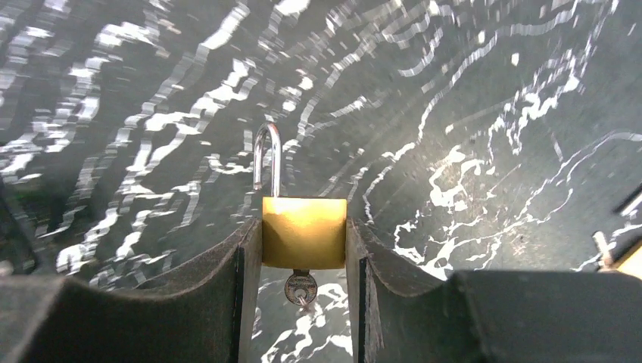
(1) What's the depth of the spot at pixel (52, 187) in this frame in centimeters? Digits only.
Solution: 33.8
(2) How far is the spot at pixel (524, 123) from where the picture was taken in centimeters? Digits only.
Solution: 21.3
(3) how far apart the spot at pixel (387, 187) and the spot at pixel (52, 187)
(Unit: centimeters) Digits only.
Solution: 34.2
